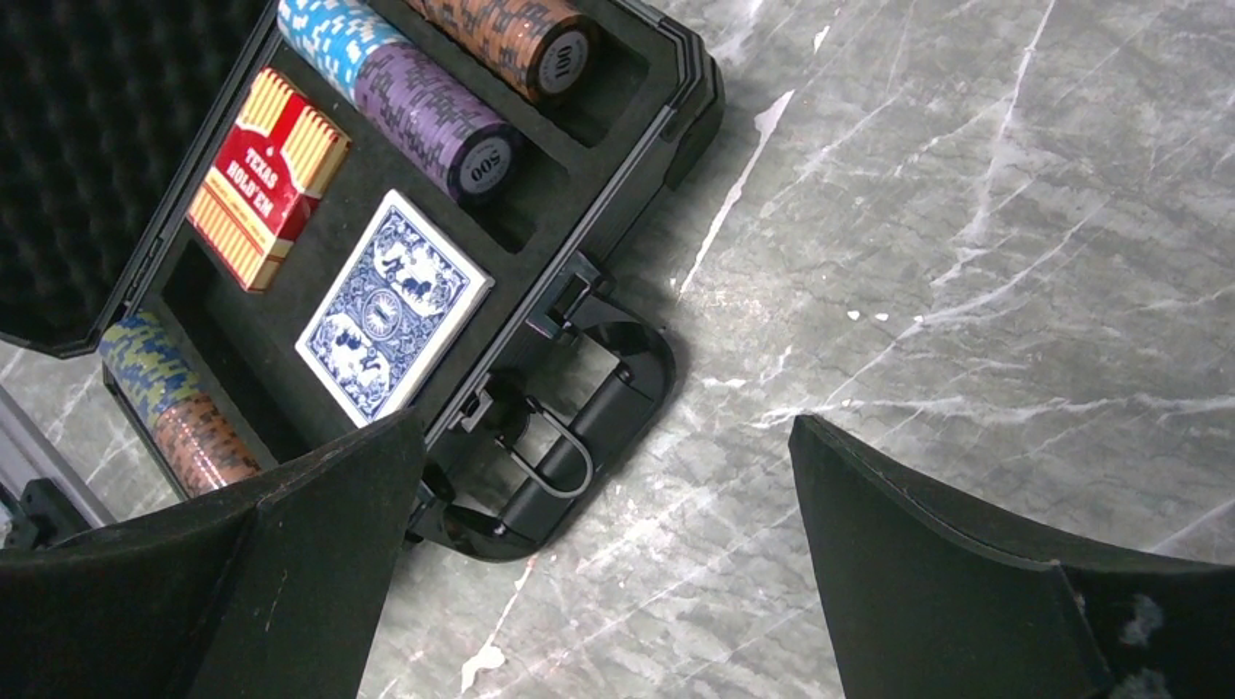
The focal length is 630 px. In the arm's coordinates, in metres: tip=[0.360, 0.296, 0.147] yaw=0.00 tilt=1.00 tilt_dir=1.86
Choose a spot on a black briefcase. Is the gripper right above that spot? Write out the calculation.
Black briefcase: at (130, 72)
Where the gripper would land: (743, 410)
Gap right in the image ≈ -0.297 m
Gap up in the image ≈ 0.172 m
Image right, in the arm's axes = (cos(yaw), sin(yaw)) = (cos(0.00), sin(0.00)) = (1.000, 0.000)
Image up, in the arm's axes = (-sin(yaw), cos(yaw)) = (0.000, 1.000)
Move = gap right × image right + gap up × image up = -0.297 × (1.000, 0.000) + 0.172 × (0.000, 1.000) = (-0.297, 0.172) m
Target = tip + move = (0.360, 0.296) + (-0.297, 0.172) = (0.063, 0.468) m
Distance to move = √((-0.297)² + 0.172²) = 0.343 m
Lined up (within 0.02 m)? 0.343 ≥ 0.02, so no
